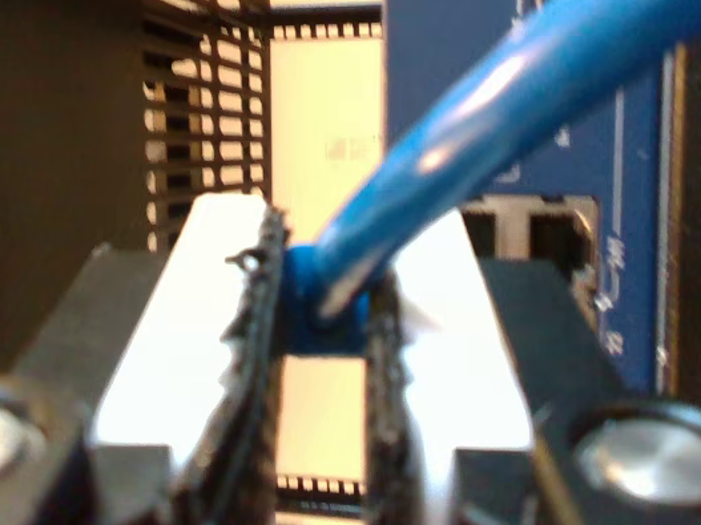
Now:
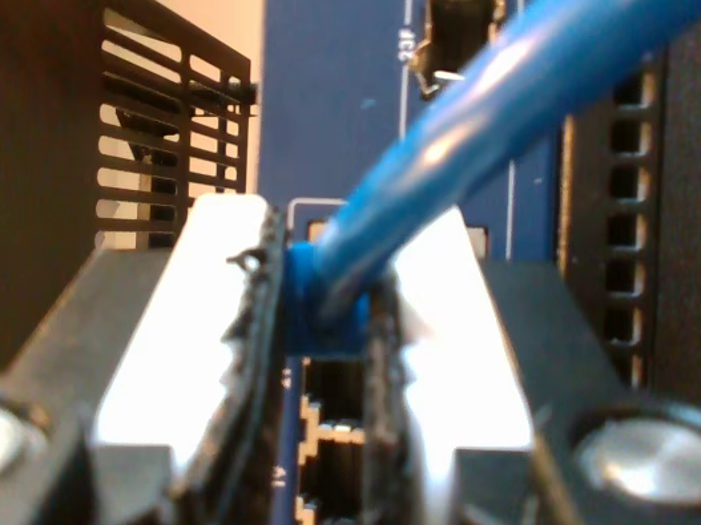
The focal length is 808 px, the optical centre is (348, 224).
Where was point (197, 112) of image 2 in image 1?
[221, 44]
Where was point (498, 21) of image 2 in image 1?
hidden
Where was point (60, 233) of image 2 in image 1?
[115, 176]
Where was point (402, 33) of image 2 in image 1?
[513, 23]
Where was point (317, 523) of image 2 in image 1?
hidden
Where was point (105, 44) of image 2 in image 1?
out of view
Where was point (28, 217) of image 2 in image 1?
[87, 163]
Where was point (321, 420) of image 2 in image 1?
hidden
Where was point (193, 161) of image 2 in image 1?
[223, 94]
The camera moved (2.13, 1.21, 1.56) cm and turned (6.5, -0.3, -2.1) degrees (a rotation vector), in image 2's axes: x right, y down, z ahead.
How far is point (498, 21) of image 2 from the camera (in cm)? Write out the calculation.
Same point in image 1: hidden, so can't triangulate
Depth ≈ 12.2 cm
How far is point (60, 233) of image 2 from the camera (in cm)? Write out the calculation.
Same point in image 1: (115, 176)
Lens distortion: small
Without the rotation = (115, 176) rotated by (-6.5, 0.3, 2.1) degrees = (120, 259)
Shift in x = 120 − 60 = 60 px
Pixels from centre = 120 − 348 = -228 px
Depth = (focal length × move right − pixels from centre × move ahead) / shift = (808 × 2.13 − (-228) × 1.56) / 60 = (1721.04 − (-355.68)) / 60 = 2076.72 / 60 = 34.6 cm
